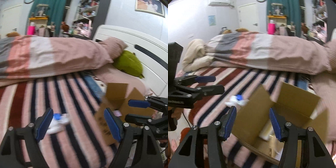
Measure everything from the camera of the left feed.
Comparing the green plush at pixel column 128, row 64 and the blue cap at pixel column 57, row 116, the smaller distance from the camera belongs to the blue cap.
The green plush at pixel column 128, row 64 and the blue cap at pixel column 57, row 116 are 27in apart.
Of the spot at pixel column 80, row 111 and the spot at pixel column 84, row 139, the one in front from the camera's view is the spot at pixel column 84, row 139.
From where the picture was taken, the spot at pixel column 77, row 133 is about 10in away.
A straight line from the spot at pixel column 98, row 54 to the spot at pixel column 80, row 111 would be 17in long.
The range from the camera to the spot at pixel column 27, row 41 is 16in.
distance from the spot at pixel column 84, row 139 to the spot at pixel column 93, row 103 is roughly 8in
